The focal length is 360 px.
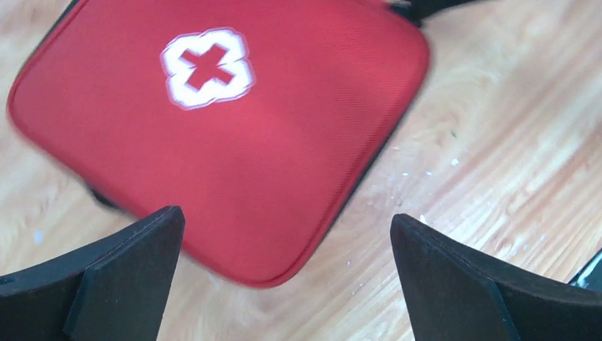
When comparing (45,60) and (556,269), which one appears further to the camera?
(556,269)

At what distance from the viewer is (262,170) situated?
24.0 centimetres

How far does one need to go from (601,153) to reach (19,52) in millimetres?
583

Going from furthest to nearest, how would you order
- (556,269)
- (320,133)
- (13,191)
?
1. (13,191)
2. (556,269)
3. (320,133)

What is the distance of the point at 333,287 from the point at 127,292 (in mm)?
244

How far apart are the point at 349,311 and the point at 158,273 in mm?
233

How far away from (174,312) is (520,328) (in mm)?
311

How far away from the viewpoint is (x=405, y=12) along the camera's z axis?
261 mm

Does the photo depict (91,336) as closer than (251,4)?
Yes

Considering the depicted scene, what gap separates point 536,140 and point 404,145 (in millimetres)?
120

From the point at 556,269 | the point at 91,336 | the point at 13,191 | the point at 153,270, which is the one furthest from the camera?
the point at 13,191

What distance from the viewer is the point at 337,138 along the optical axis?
0.795 ft

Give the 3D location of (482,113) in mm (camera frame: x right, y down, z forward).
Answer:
(170, -53, 345)

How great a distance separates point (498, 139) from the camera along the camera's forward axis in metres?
0.340

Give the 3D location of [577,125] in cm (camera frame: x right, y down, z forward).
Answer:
(25.4, -4.1, 34.0)

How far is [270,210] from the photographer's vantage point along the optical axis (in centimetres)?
23.7

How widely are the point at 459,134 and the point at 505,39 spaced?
0.355ft

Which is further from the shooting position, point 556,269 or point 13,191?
point 13,191

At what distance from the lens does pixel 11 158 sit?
0.349 m

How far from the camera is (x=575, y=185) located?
0.330 m

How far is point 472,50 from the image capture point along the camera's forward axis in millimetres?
356

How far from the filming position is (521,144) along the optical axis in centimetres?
33.8

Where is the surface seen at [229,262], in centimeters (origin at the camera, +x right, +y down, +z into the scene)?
(-4.7, 6.0, 23.3)
